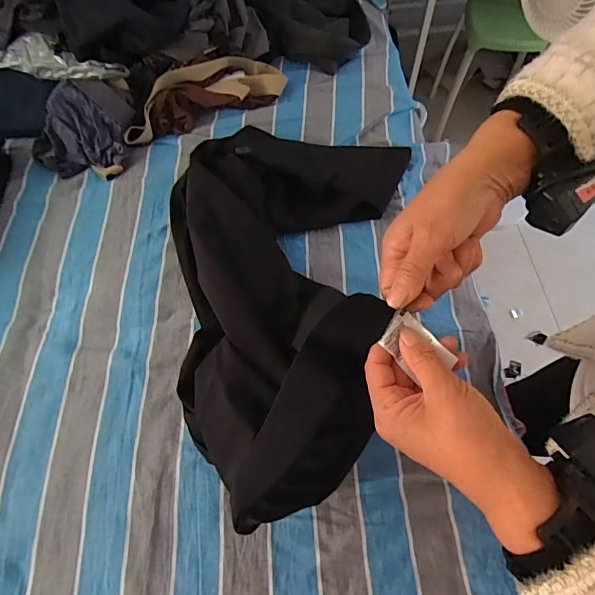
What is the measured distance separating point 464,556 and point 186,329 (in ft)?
1.422

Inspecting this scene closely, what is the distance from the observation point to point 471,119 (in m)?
1.840

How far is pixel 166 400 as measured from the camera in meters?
0.553

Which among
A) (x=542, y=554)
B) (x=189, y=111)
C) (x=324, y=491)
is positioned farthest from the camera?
(x=189, y=111)

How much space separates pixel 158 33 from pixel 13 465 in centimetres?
65.5

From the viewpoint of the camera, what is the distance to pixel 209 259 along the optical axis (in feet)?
1.894

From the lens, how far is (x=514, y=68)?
1708 millimetres

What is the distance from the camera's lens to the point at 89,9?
2.156 feet

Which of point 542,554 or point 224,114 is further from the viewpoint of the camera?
point 224,114

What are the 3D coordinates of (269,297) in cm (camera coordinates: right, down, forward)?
(-3.8, 0.0, 58.3)

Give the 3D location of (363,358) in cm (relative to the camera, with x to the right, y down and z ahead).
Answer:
(5.1, 4.8, 33.6)

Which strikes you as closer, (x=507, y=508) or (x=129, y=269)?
(x=507, y=508)

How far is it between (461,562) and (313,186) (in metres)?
0.522

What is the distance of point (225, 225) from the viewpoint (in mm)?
616

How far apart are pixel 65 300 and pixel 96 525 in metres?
0.306

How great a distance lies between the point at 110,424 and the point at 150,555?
161 mm

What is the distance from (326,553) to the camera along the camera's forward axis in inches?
18.93

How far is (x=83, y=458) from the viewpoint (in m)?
0.533

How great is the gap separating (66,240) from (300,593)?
581mm

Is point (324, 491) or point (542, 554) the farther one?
point (324, 491)

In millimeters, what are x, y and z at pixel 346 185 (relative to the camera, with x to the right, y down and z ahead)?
(75, -170, 652)

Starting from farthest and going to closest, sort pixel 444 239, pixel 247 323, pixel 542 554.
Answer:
pixel 247 323, pixel 444 239, pixel 542 554

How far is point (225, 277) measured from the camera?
1.876 ft
